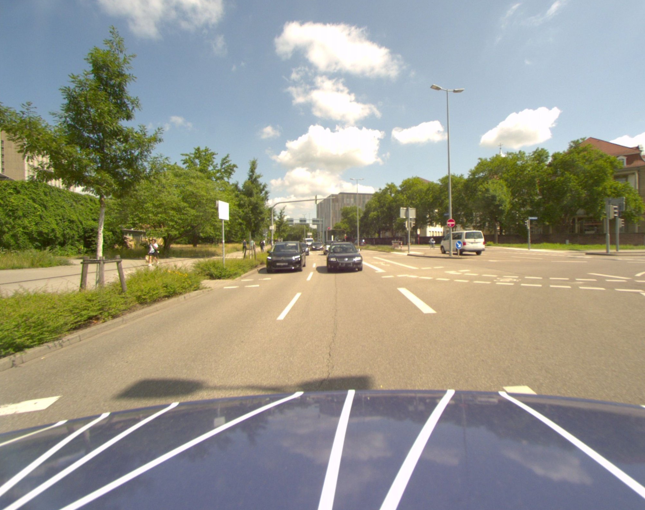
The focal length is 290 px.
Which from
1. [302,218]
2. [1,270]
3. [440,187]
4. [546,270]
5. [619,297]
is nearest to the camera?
[619,297]

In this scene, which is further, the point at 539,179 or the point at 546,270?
the point at 539,179

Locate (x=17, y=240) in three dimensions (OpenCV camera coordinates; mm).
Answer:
(-21807, -1119, 23744)

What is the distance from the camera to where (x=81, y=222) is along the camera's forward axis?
28723 mm

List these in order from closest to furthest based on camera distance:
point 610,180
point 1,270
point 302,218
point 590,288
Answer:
point 590,288 → point 1,270 → point 610,180 → point 302,218

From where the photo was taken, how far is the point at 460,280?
10893 mm

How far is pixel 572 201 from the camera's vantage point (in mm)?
47449

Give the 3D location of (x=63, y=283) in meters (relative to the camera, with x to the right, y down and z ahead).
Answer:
(-9.59, 1.04, 12.19)

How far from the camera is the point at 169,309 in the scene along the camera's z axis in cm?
790

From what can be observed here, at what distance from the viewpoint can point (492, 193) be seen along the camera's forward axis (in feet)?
133

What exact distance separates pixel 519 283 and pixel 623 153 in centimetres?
7206

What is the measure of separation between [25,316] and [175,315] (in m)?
2.54

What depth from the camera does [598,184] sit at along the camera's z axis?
4359cm

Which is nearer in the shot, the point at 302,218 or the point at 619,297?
the point at 619,297

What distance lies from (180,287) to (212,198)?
58.5ft

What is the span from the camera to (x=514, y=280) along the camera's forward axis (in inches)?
402

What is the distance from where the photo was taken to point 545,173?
4875cm

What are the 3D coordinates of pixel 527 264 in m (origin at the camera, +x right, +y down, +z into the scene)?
(11.20, 0.54, 14.87)

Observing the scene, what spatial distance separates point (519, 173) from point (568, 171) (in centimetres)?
906

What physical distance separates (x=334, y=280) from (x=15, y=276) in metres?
14.0

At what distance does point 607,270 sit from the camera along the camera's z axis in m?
11.5

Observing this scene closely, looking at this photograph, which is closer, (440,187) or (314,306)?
(314,306)

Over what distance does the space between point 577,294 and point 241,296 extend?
9720mm
